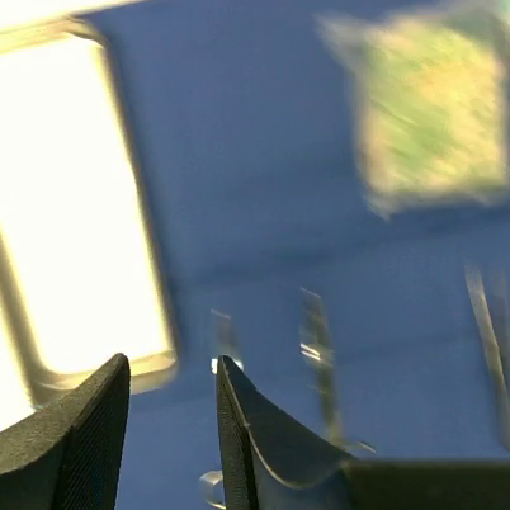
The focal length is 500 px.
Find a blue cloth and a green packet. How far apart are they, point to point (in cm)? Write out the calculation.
Blue cloth: at (234, 86), depth ≈ 28.1 cm
Green packet: at (430, 90), depth ≈ 25.8 cm
Difference in the image plane ≈ 10.2 cm
Depth difference = 28.1 − 25.8 = 2.3 cm
Distance = √(difference in the image plane² + depth difference²) = √(10.2² + 2.3²) = 10.5 cm
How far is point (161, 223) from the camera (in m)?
0.296
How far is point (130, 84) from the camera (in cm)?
27.9
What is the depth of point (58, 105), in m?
0.281
